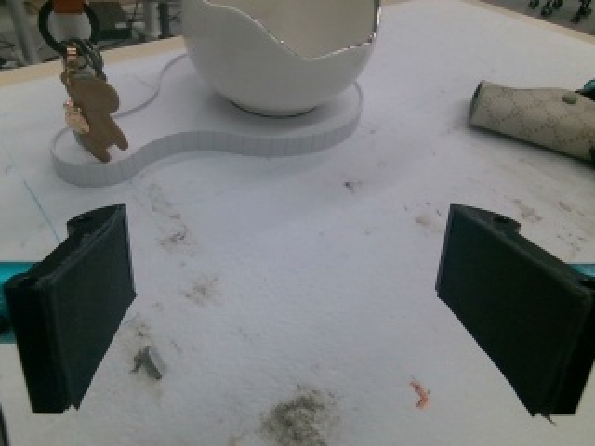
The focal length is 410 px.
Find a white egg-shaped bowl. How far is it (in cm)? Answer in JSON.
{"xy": [279, 51], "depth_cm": 23.6}
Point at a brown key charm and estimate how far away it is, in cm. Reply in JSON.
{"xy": [93, 103], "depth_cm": 21.6}
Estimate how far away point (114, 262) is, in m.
0.093
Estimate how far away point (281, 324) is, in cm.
19.0
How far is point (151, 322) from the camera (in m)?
0.186
